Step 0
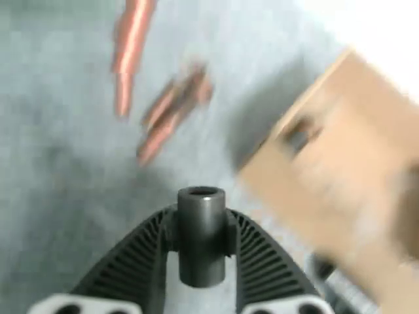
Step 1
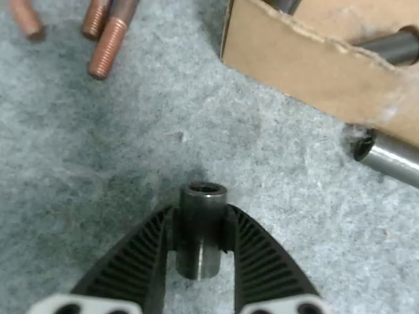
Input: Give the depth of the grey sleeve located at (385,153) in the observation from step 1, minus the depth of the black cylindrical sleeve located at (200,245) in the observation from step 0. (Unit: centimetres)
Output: 3.1cm
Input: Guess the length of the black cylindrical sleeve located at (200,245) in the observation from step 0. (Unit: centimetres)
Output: 3.9cm
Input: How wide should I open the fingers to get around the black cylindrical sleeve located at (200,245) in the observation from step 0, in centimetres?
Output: 1.8cm
